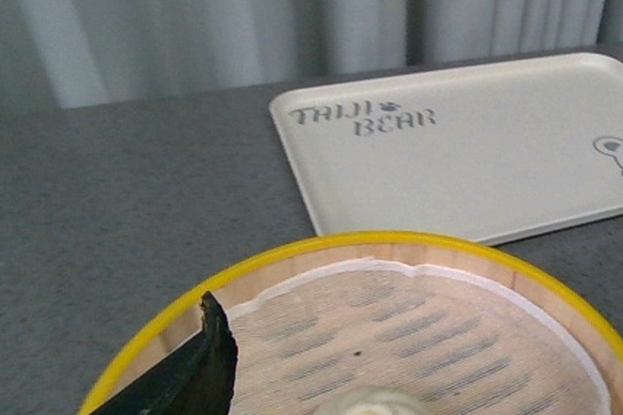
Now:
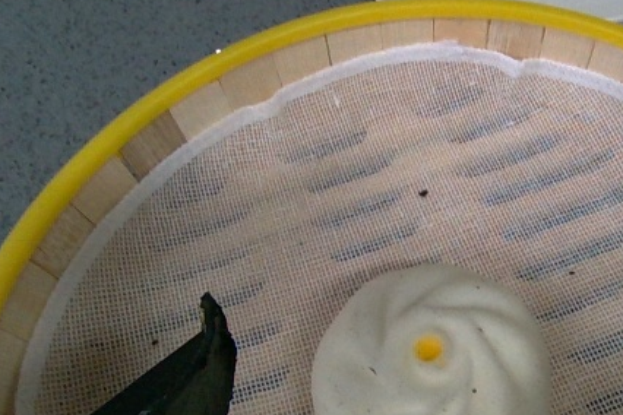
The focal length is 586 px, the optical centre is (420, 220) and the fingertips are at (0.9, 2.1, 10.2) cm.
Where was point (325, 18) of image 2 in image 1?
[291, 249]
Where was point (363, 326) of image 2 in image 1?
out of view
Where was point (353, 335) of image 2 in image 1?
out of view
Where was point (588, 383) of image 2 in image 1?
out of view
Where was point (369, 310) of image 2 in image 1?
[327, 410]
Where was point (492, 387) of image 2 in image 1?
out of view
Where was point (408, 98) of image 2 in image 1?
[344, 295]
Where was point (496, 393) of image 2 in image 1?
out of view
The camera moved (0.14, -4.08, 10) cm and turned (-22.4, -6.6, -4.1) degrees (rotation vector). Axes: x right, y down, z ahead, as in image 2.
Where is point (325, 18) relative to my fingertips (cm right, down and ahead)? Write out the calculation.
In image 1: (291, 249)
Lens distortion: small
Corrected for the turn = (291, 249) rotated by (22.4, 6.6, 4.1) degrees = (362, 6)
Disparity in x = 362 - 325 = 37 px
Pixels from centre = 362 - 420 = -58 px
Depth = (focal length * move right - pixels from centre * move ahead) / disparity = (586 * 0.14 - (-58) * 10) / 37 = (82.04 - (-580)) / 37 = 662.04 / 37 = 17.9 cm
Right of the camera = (x - centre x) * depth / focal length = (325 - 420) * 17.9 / 586 = -2.9 cm
Down from the camera = (y - centre y) * depth / focal length = (18 - 220) * 17.9 / 586 = -6.2 cm
From the fingertips = (right, down, depth) - fingertips = (-2.9, -6.2, 17.9) - (0.9, 2.1, 10.2) = (-3.8, -8.3, 7.7) cm
Between the fingers? no
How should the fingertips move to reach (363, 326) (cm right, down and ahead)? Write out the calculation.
In image 1: out of view, so can't triangulate
Depth by eye: about 13.4 cm
Right of the camera = (x - centre x) * depth / focal length = (363 - 420) * 13.4 / 586 = -1.3 cm
Down from the camera = (y - centre y) * depth / focal length = (326 - 220) * 13.4 / 586 = 2.4 cm
From the fingertips = (right, down, depth) - fingertips = (-1.3, 2.4, 13.4) - (0.9, 2.1, 10.2) = (-2.2, 0.3, 3.2) cm
Between the fingers? no
